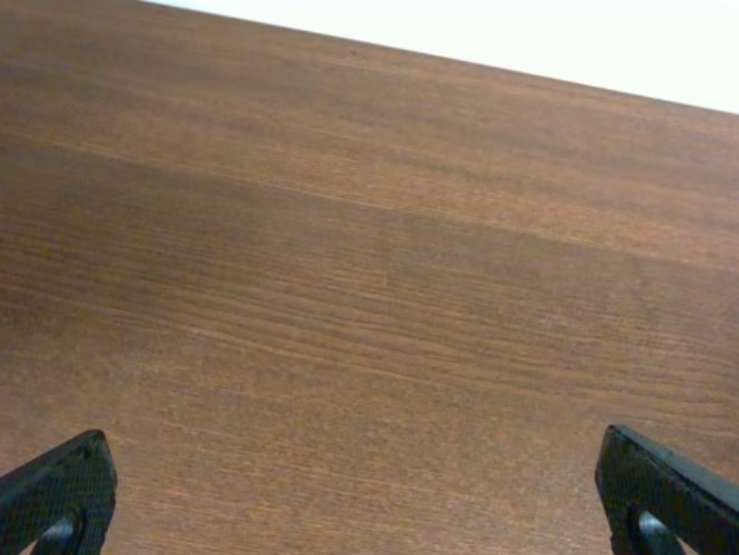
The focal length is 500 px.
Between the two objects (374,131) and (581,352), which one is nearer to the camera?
(581,352)

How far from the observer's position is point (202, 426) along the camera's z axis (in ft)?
0.810

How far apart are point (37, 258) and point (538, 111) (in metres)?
0.347

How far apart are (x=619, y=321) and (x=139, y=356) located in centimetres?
27.4

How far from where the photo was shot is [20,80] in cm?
33.6

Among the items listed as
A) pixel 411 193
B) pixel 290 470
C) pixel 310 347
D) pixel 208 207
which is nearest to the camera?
pixel 290 470

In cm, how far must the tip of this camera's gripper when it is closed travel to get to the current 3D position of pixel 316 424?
16.6

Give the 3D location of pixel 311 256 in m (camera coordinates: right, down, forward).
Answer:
(-0.034, -0.012, 0.298)

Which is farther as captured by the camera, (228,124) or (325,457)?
(228,124)

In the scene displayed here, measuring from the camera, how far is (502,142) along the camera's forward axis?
0.356 meters

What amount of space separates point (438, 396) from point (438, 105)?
0.700ft

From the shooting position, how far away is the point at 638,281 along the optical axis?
0.315 metres

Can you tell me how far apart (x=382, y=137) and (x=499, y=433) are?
0.206 meters

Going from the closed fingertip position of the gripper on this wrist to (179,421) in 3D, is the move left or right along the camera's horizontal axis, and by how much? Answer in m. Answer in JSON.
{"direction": "left", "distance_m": 0.092}

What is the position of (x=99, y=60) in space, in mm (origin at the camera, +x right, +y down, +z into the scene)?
(-193, -155, 352)

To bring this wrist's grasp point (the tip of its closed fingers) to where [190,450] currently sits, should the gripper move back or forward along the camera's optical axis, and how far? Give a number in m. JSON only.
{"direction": "forward", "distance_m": 0.146}

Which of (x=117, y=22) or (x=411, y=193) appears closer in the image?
(x=411, y=193)

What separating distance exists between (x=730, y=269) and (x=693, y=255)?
0.081ft

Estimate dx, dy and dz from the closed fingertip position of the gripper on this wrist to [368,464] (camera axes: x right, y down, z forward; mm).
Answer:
(2, 59, 152)

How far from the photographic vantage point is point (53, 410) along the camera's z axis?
242 millimetres

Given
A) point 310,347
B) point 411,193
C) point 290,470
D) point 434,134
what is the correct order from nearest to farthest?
point 290,470
point 310,347
point 411,193
point 434,134

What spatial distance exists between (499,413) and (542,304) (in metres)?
0.074

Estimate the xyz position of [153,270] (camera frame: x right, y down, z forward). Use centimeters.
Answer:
(-12.3, -0.4, 28.2)

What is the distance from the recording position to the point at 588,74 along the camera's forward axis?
38.6 cm

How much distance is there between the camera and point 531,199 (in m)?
0.336

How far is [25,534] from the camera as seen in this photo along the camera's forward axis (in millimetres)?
70

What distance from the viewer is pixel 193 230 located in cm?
29.7
